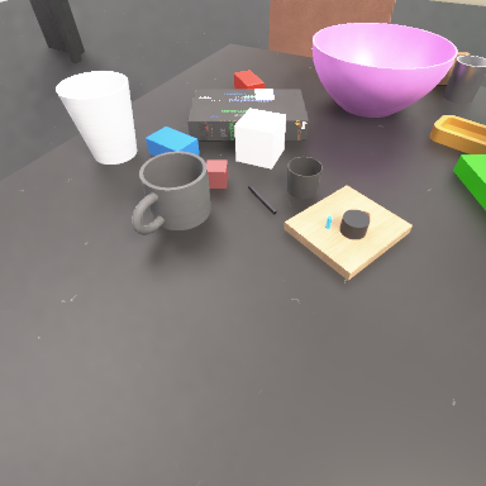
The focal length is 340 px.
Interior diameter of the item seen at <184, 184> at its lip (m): 0.063
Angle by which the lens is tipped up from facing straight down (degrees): 43
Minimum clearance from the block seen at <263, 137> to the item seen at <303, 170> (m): 0.038
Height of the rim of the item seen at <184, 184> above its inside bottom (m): 0.050
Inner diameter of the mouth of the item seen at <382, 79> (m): 0.213
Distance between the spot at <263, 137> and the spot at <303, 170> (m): 0.066
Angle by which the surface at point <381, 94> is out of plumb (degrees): 26
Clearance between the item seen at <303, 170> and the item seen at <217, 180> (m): 0.076
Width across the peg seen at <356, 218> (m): 0.029
